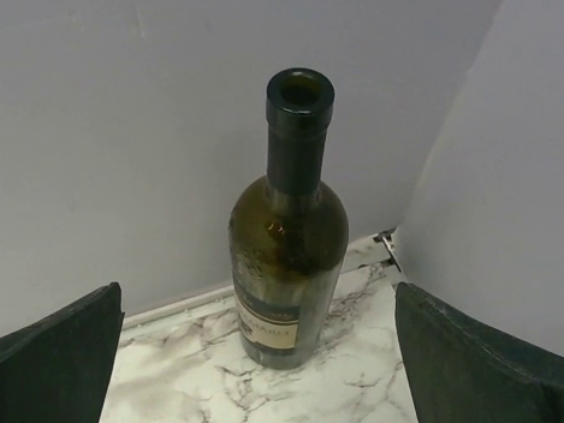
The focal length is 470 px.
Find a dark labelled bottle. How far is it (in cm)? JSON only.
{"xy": [289, 227], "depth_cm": 26.2}
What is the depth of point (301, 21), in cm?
26.3
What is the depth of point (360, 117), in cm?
34.7
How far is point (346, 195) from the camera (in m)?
0.429
